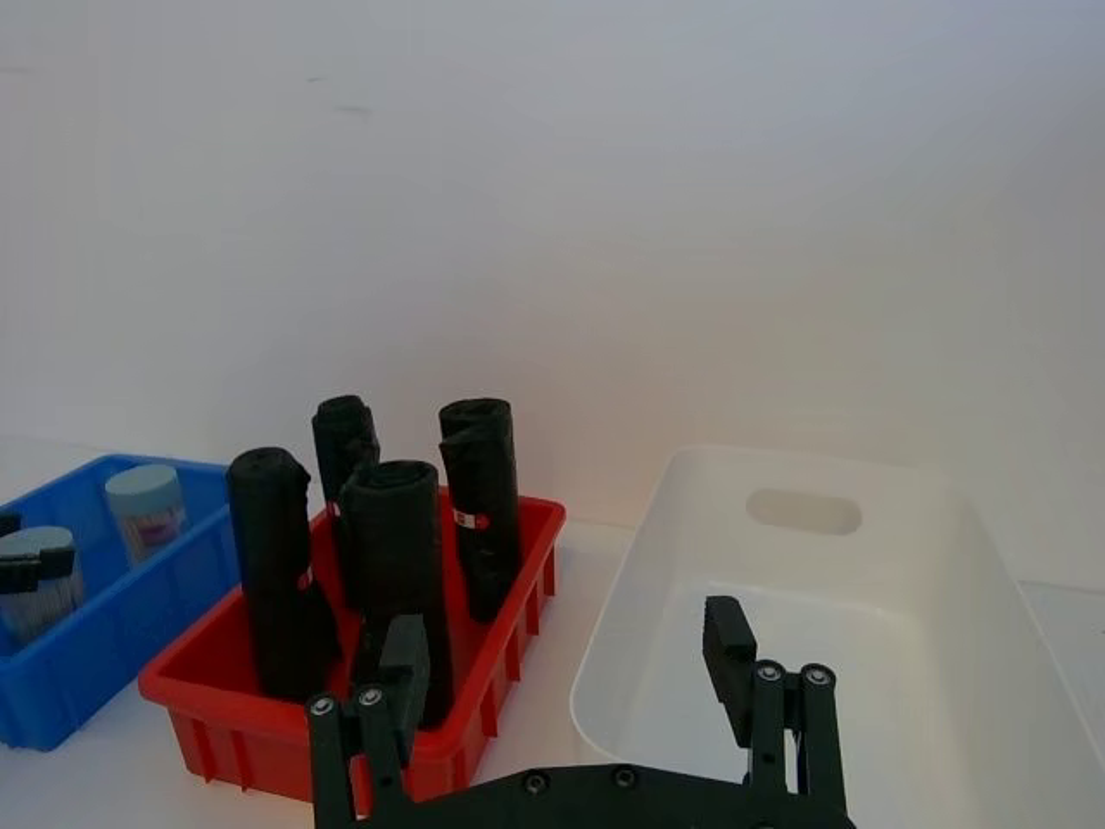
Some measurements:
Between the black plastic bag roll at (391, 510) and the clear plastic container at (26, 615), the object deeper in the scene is the clear plastic container.
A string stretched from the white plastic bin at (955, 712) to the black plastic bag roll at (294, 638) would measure thirty-eight centimetres.
